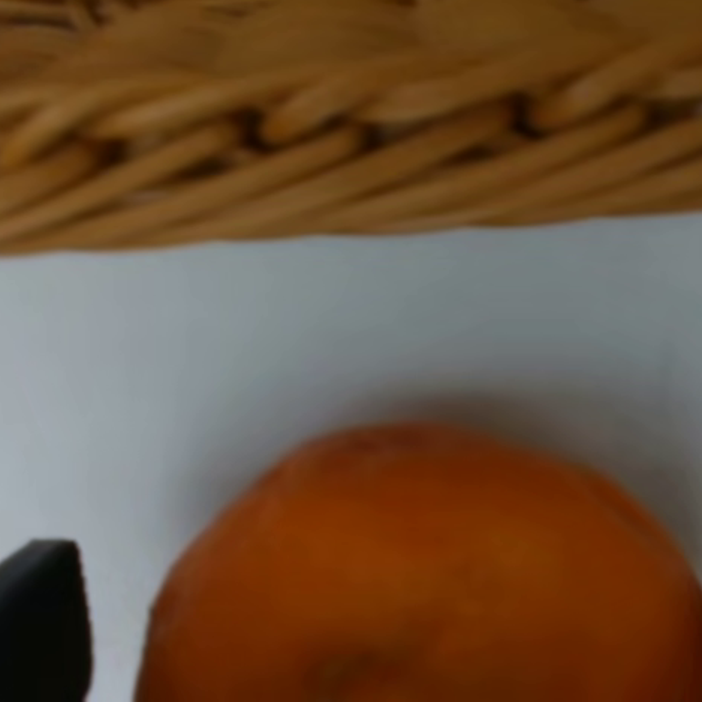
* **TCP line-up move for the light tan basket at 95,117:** left: 34 mm, up: 61 mm
